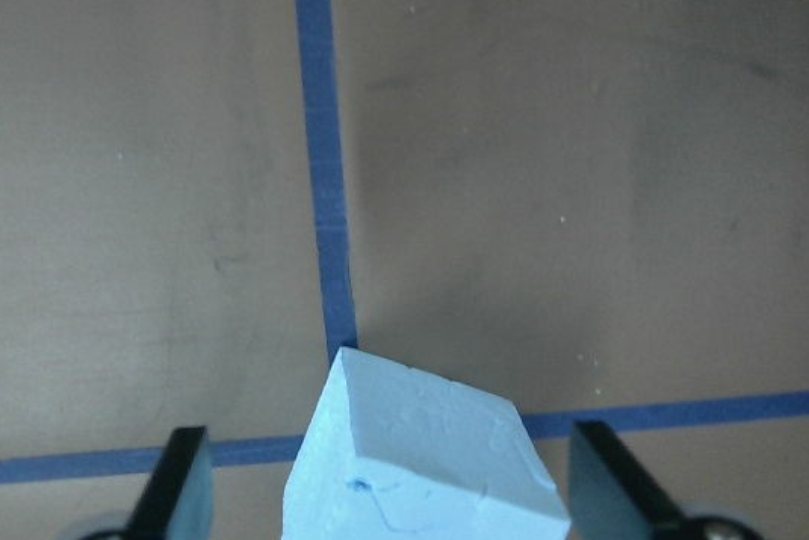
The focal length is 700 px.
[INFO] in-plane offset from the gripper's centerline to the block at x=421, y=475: Right by 9mm, then down by 12mm.
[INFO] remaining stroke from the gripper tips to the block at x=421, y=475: 12mm.
